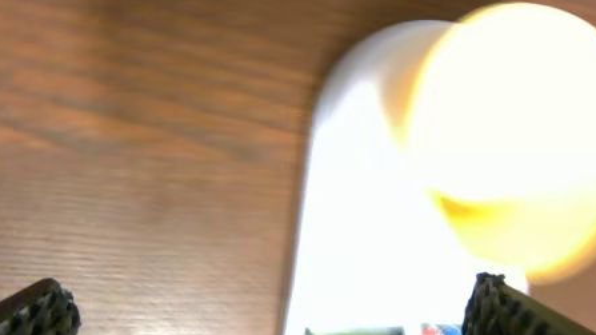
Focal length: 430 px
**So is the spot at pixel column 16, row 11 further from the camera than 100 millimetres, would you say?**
yes

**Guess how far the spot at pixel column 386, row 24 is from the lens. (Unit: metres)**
0.265 metres

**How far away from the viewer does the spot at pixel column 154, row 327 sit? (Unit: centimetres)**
23.2 centimetres

